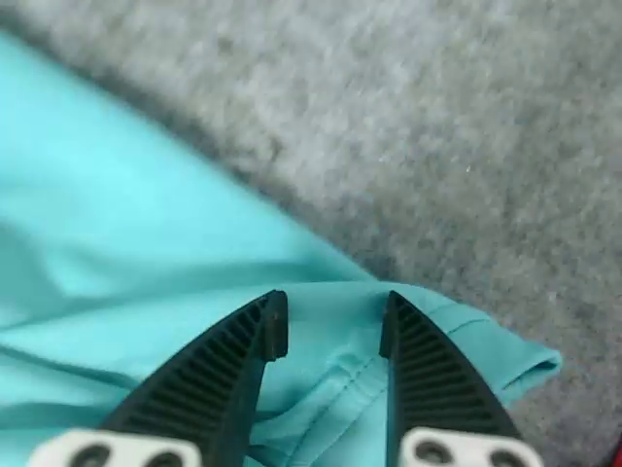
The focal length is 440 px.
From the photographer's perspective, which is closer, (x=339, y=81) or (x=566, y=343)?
(x=339, y=81)

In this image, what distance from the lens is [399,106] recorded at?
0.13 m

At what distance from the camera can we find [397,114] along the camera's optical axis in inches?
5.29

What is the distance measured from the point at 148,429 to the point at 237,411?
0.061ft

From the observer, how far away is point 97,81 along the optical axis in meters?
0.13

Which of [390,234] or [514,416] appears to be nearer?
[390,234]

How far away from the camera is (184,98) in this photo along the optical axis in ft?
0.42

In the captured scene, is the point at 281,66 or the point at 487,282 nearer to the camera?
the point at 281,66

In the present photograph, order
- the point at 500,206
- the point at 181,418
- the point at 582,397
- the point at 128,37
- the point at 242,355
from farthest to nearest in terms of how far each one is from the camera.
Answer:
1. the point at 582,397
2. the point at 500,206
3. the point at 128,37
4. the point at 242,355
5. the point at 181,418

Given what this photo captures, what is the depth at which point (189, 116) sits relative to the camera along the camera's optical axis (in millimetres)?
131

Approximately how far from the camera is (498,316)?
0.16m

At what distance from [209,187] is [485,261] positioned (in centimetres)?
9.4

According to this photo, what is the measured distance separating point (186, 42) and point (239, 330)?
8.2 cm

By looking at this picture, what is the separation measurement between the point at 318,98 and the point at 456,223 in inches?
2.37

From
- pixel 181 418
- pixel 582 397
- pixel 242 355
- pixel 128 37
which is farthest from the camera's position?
pixel 582 397

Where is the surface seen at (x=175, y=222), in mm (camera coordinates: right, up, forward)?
(-43, 3, 129)

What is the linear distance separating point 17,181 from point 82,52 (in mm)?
41

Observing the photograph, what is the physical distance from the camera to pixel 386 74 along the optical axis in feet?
0.43

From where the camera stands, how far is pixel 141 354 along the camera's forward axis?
13.1cm

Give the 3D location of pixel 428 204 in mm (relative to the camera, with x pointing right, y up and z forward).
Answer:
(35, 10, 143)

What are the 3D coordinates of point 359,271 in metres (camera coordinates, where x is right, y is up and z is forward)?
(0.012, -0.012, 0.137)

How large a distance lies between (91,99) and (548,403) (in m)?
0.18

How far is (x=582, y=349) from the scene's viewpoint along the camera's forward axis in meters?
0.16
